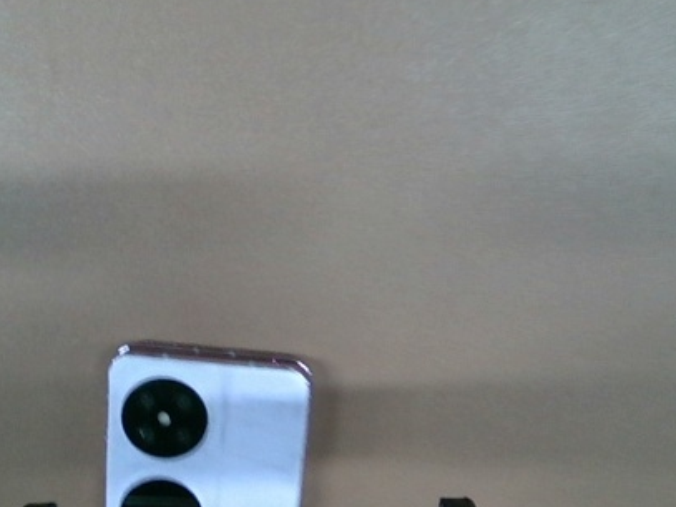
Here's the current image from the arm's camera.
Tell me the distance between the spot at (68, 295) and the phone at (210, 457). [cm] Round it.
8
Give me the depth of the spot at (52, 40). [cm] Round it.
22
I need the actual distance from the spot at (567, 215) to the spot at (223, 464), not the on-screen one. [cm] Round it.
15
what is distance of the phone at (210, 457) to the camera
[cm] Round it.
22
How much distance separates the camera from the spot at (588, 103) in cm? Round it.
23
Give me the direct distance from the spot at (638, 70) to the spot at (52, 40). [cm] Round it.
20
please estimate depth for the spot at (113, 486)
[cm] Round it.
22
